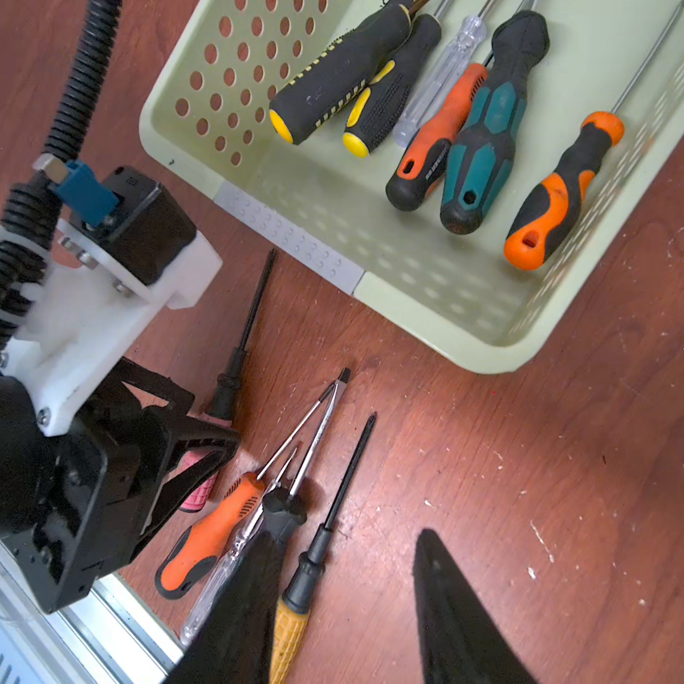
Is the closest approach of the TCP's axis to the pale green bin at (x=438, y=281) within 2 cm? No
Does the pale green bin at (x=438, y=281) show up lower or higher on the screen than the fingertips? Higher
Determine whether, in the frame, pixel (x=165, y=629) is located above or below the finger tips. Below
